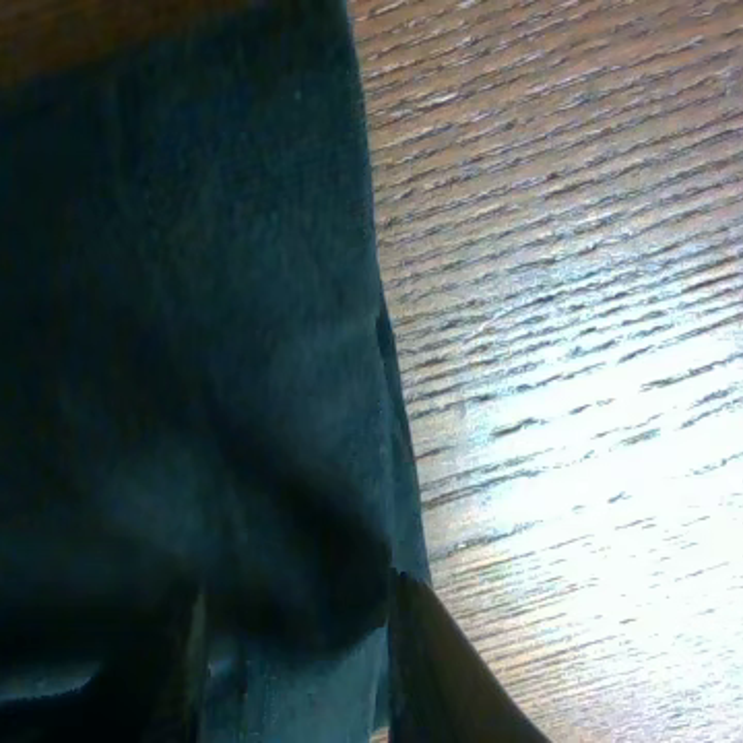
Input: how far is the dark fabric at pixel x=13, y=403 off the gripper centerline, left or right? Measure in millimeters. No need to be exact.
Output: 36 millimetres left
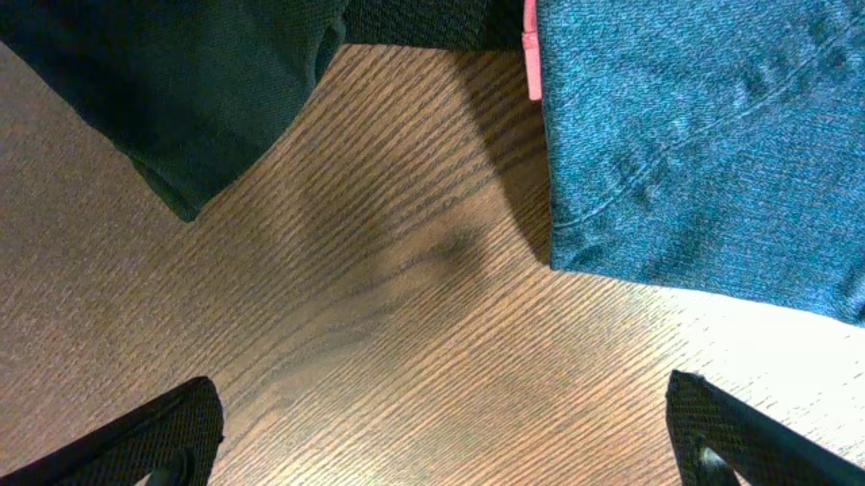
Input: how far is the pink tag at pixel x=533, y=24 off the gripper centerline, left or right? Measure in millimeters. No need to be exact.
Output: 26 millimetres right
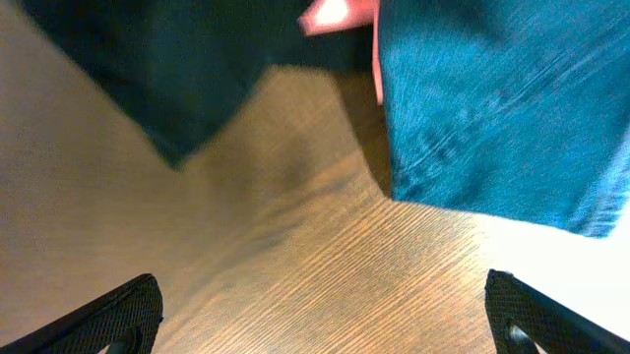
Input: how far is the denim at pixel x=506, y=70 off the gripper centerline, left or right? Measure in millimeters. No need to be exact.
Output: 91 millimetres right
